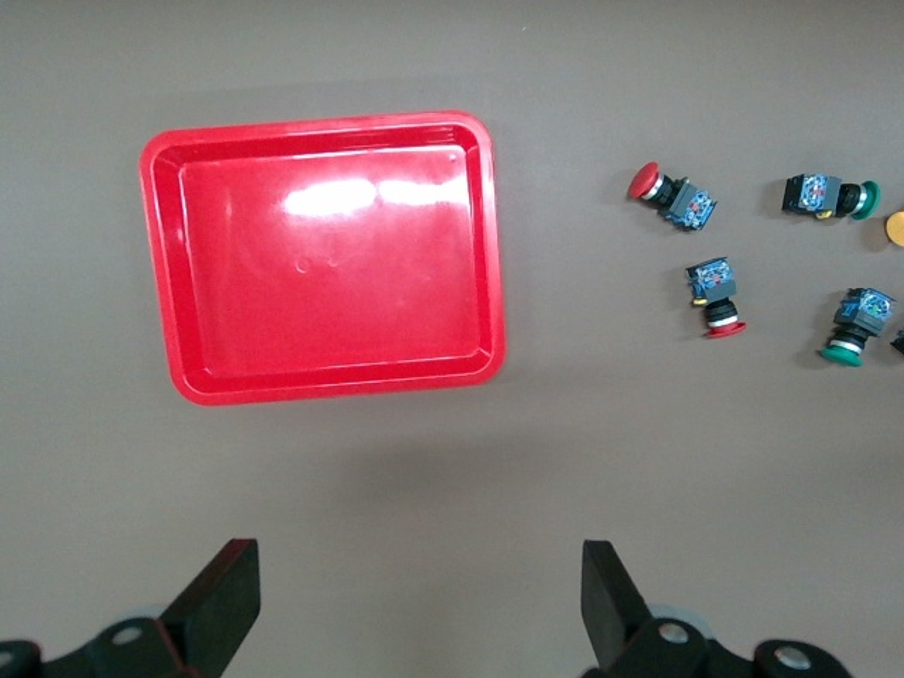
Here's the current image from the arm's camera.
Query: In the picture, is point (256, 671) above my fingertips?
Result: no
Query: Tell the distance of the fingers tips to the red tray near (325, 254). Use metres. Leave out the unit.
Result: 0.433
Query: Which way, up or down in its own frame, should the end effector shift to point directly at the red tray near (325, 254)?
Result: up
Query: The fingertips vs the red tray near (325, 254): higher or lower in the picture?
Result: lower
